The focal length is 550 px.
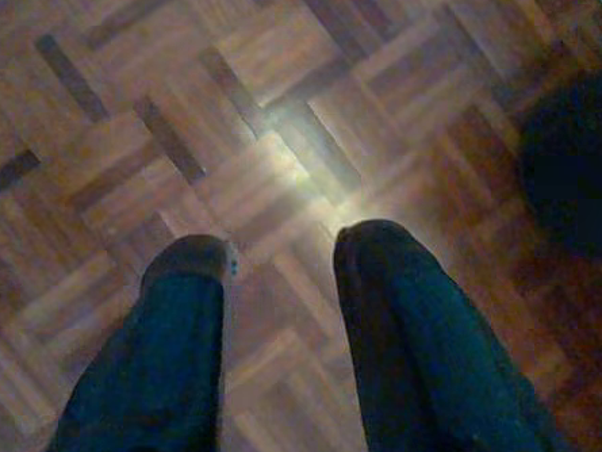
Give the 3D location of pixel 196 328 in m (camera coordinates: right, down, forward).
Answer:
(-0.013, 0.012, 0.066)

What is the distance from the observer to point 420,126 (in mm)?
709

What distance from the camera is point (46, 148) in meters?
0.63

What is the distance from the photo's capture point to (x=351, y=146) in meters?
0.69

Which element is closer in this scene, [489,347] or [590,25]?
[489,347]

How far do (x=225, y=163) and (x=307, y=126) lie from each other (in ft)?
0.37

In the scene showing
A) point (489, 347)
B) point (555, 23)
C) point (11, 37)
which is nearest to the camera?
point (489, 347)

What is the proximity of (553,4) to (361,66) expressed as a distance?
283 mm

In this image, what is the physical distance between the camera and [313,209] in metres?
0.69

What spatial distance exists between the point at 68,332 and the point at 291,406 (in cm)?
29.0

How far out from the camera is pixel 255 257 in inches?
26.49

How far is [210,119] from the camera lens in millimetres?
658

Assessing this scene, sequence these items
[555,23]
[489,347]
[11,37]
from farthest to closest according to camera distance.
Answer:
[555,23], [11,37], [489,347]

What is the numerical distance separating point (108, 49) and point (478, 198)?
50.4 cm

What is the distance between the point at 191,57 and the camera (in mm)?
659

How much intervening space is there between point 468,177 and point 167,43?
42.1cm

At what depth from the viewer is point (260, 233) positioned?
67.1 centimetres

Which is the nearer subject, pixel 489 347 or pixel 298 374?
pixel 489 347

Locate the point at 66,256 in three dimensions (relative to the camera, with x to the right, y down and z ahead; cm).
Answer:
(-28.3, 3.7, 63.7)

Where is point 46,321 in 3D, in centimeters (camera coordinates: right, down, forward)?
(-30.6, 11.4, 63.5)

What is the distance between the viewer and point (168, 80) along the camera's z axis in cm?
65.2

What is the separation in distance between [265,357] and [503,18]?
54.2 centimetres

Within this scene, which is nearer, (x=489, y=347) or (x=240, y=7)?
(x=489, y=347)
